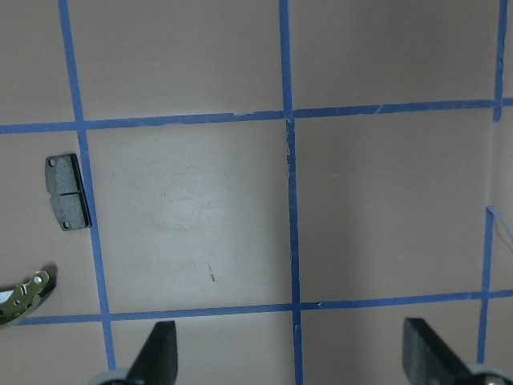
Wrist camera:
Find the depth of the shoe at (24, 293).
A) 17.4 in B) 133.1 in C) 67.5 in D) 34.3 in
A
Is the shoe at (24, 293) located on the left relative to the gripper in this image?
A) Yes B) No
A
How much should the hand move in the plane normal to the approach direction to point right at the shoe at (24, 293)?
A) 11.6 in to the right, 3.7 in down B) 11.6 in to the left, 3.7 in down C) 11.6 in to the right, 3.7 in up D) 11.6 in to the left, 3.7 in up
B
